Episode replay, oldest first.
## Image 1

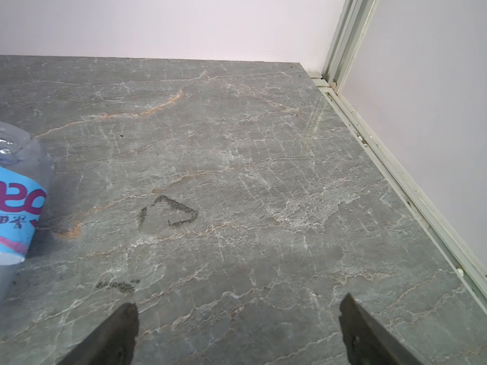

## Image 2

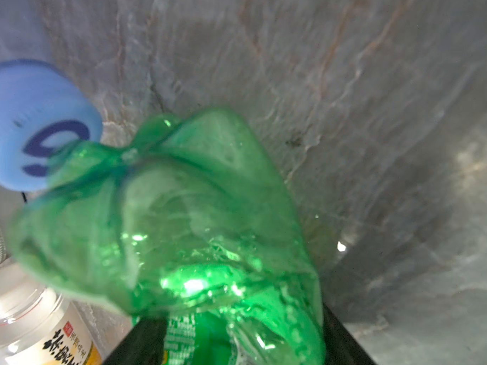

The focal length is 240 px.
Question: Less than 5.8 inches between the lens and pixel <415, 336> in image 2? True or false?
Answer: True

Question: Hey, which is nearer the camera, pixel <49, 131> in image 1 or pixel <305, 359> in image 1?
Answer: Closer: pixel <305, 359> in image 1

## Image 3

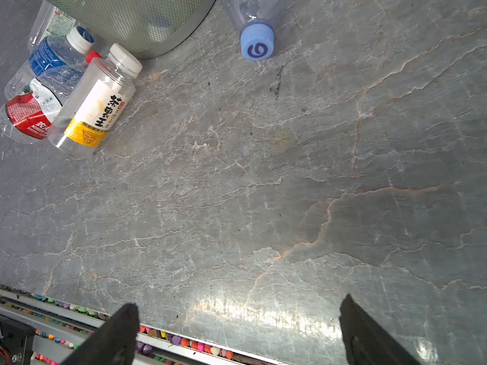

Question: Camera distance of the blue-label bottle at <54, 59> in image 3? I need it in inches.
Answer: Maybe 13.3 inches.

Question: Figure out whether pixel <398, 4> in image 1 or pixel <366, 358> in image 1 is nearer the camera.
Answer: I'd say pixel <366, 358> in image 1.

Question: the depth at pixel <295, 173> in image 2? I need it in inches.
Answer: Approximately 2.9 inches.

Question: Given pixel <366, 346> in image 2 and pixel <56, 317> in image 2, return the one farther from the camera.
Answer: Pixel <56, 317> in image 2, I'd say.

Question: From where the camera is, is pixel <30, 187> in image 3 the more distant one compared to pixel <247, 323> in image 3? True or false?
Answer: True

